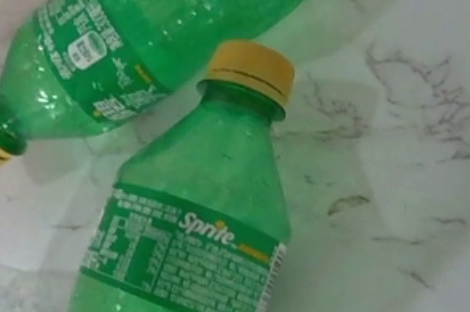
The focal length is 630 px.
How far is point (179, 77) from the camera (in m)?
0.246
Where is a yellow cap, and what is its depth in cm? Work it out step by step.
Pixel: (242, 62)
Edges: (216, 55), (292, 83)
Apparent span = √((292 − 216)² + (83 − 55)²) = 81 px
True span ≈ 2.8 cm
Depth = focal length × true span ÷ apparent span = 630 × 2.8 ÷ 81 = 21.8 cm
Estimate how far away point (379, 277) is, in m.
0.205
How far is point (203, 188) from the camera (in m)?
0.188
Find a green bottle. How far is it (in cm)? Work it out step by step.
Pixel: (185, 253)
Edges: (87, 253), (263, 311)
Apparent span = √((263 − 87)² + (311 − 253)²) = 185 px
True span ≈ 5.6 cm
Depth = focal length × true span ÷ apparent span = 630 × 5.6 ÷ 185 = 19.1 cm
